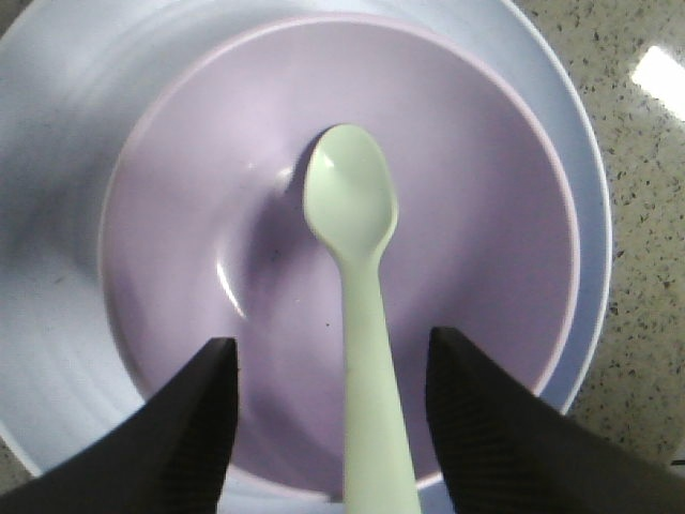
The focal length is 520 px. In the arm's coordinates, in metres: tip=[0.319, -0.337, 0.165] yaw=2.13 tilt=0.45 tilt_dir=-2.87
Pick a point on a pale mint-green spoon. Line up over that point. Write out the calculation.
Pale mint-green spoon: at (350, 200)
Where the gripper would land: (299, 327)
Gap right in the picture ≈ 0.017 m
Gap up in the picture ≈ 0.046 m
Picture right, in the arm's axes = (cos(yaw), sin(yaw)) = (cos(2.13), sin(2.13)) = (-0.531, 0.848)
Picture up, in the arm's axes = (-sin(yaw), cos(yaw)) = (-0.848, -0.531)
Move = gap right * picture right + gap up * picture up = 0.017 * (-0.531, 0.848) + 0.046 * (-0.848, -0.531) = (-0.048, -0.010) m
Target = tip + move = (0.319, -0.337) + (-0.048, -0.010) = (0.271, -0.347) m
Distance to move = sqrt((-0.048)^2 + (-0.010)^2) = 0.049 m
Lined up before the move (within 0.02 m)? 0.049 >= 0.02, so no
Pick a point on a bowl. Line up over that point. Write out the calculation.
Bowl: at (210, 254)
Where the gripper would land: (299, 327)
Gap right in the picture ≈ -0.031 m
Gap up in the picture ≈ 0.026 m
Picture right, in the arm's axes = (cos(yaw), sin(yaw)) = (cos(2.13), sin(2.13)) = (-0.531, 0.848)
Picture up, in the arm's axes = (-sin(yaw), cos(yaw)) = (-0.848, -0.531)
Move = gap right * picture right + gap up * picture up = -0.031 * (-0.531, 0.848) + 0.026 * (-0.848, -0.531) = (-0.006, -0.040) m
Target = tip + move = (0.319, -0.337) + (-0.006, -0.040) = (0.313, -0.377) m
Distance to move = sqrt((-0.006)^2 + (-0.040)^2) = 0.040 m
Lined up before the move (within 0.02 m)? 0.040 >= 0.02, so no
